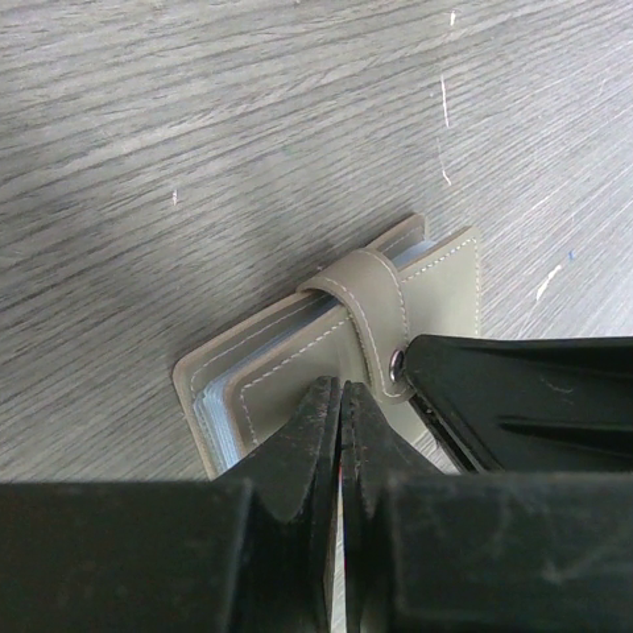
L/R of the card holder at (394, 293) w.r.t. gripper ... right
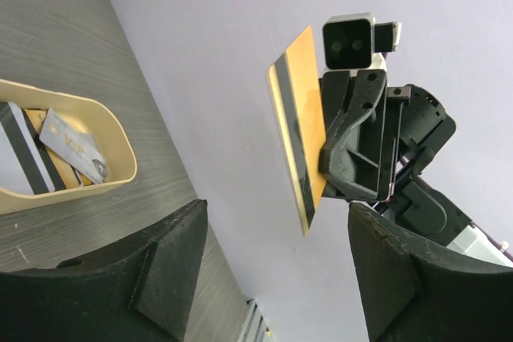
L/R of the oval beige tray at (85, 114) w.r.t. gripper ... left
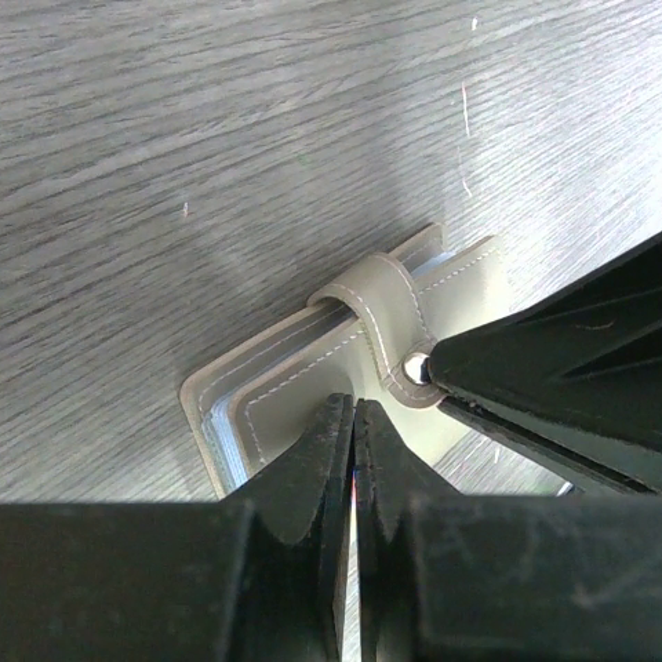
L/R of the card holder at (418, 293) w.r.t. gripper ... right
